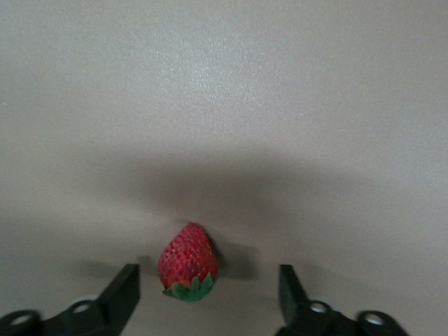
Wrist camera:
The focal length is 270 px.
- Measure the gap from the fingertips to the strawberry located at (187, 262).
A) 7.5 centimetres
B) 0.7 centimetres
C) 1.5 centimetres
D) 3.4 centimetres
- D
